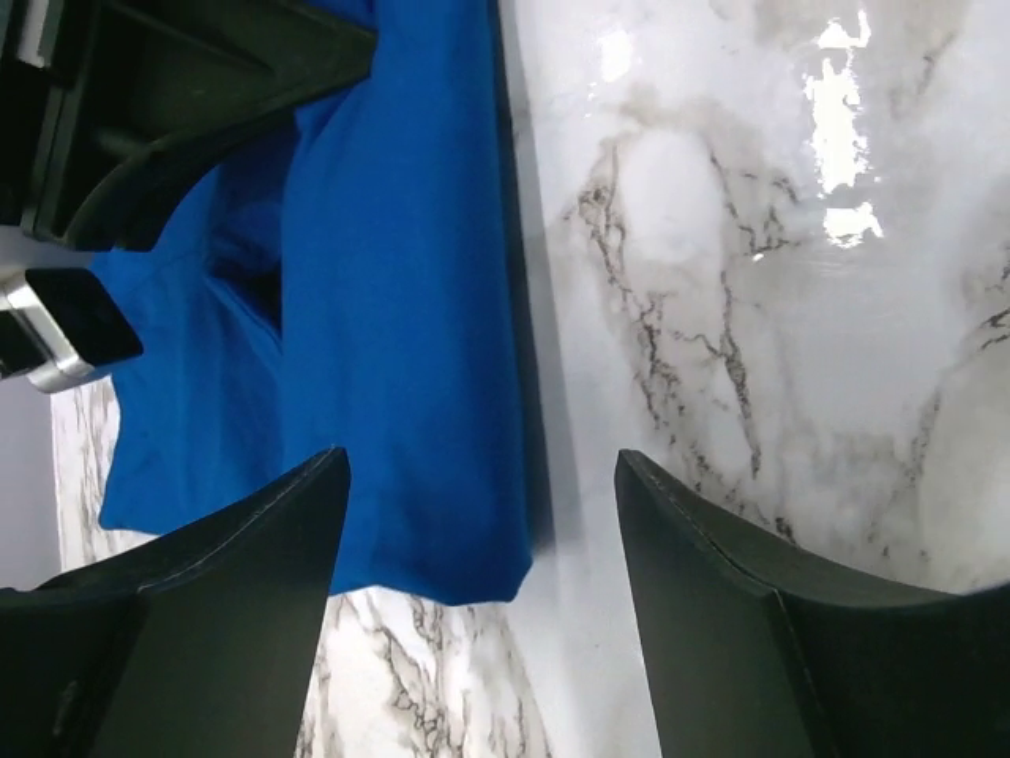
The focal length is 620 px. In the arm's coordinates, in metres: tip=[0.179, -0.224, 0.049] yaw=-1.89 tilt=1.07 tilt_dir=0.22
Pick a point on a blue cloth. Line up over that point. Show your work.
Blue cloth: pixel (373, 198)
Spot straight below the gripper: (574, 450)
Error right in the picture ≈ -0.046 m
Error up in the picture ≈ 0.073 m
Picture right, in the arm's axes = (cos(yaw), sin(yaw)) = (cos(-1.89), sin(-1.89)) = (-0.314, -0.949)
Picture up, in the arm's axes = (-sin(yaw), cos(yaw)) = (0.949, -0.314)
Move = error right × picture right + error up × picture up = -0.046 × (-0.314, -0.949) + 0.073 × (0.949, -0.314) = (0.084, 0.021) m
Goal = tip + move = (0.179, -0.224) + (0.084, 0.021) = (0.263, -0.203) m
Length of the move = √(0.084² + 0.021²) = 0.087 m
Lined up already (within 0.02 m)? 0.087 ≥ 0.02, so no
